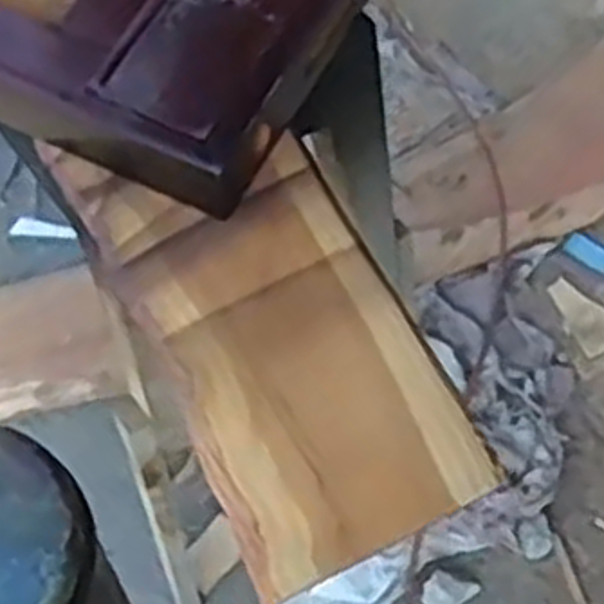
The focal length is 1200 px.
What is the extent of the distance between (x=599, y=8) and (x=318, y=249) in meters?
1.110

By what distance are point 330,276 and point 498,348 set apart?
0.815 metres

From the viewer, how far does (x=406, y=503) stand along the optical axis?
678 mm

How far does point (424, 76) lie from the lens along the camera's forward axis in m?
1.727

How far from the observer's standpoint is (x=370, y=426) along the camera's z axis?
2.296 ft

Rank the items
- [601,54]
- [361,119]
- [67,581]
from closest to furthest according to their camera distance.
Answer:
1. [67,581]
2. [361,119]
3. [601,54]

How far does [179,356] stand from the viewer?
0.722 metres

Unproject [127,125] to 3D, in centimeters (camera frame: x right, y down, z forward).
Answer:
(-11.1, -11.2, 75.4)

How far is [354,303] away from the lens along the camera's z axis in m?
0.739

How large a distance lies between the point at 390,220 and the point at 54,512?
0.782m

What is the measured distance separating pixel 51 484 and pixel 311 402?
0.388m

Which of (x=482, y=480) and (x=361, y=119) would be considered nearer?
(x=482, y=480)

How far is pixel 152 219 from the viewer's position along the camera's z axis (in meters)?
0.766

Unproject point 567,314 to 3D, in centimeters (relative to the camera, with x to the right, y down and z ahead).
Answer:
(34.3, 1.7, 156.8)

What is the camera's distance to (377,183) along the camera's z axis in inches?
38.48

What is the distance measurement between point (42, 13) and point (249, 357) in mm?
321

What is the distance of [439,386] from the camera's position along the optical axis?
2.323 ft

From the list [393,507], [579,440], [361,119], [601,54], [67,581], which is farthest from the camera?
[601,54]

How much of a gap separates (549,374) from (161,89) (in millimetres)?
892

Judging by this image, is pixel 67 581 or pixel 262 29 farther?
pixel 262 29

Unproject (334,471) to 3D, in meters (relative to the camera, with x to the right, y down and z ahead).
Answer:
(0.018, 0.097, 0.686)

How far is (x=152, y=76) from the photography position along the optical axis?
763 millimetres

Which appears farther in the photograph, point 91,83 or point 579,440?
point 579,440
